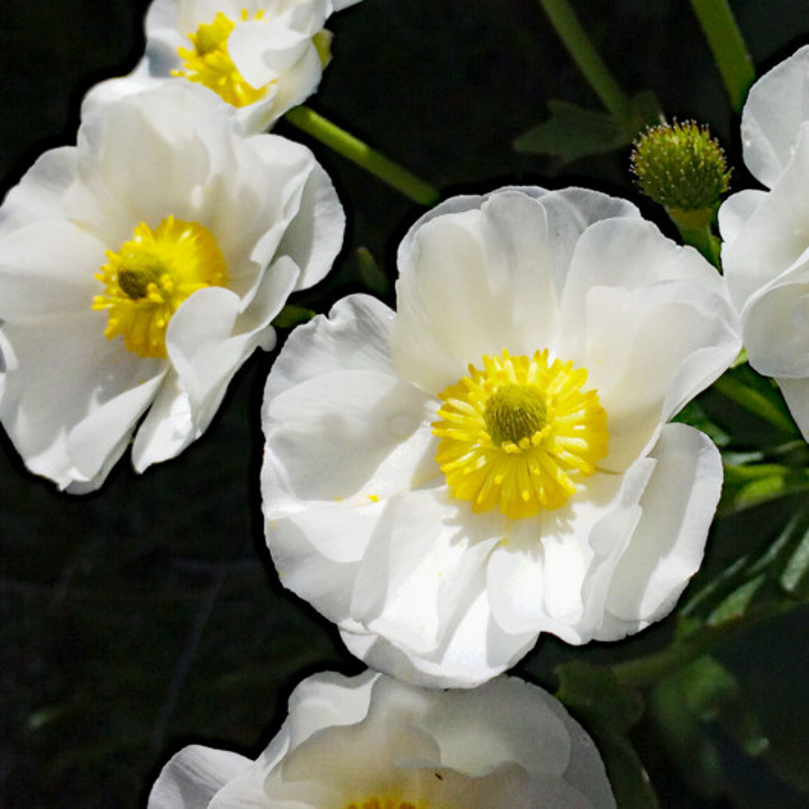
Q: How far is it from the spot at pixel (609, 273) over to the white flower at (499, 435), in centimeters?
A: 3 centimeters
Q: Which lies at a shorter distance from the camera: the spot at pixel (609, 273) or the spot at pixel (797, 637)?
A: The spot at pixel (609, 273)
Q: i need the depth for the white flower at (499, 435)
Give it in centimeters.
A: 30 centimeters
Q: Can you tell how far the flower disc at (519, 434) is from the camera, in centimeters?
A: 30 centimeters
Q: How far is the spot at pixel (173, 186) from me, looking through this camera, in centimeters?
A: 33 centimeters
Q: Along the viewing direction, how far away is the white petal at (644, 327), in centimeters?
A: 29 centimeters
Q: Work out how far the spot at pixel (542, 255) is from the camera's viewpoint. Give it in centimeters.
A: 30 centimeters
